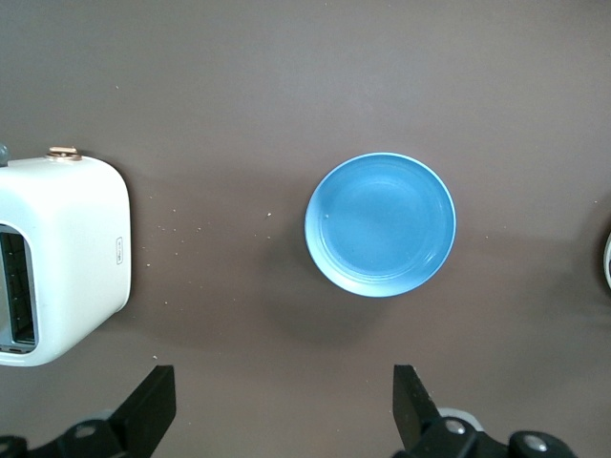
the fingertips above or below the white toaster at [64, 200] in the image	Below.
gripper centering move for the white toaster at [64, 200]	Left: 0.25 metres, up: 0.08 metres.
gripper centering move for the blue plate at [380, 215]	Right: 0.11 metres, up: 0.06 metres.
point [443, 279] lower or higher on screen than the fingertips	Higher.
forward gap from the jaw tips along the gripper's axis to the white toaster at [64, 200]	0.23 metres.
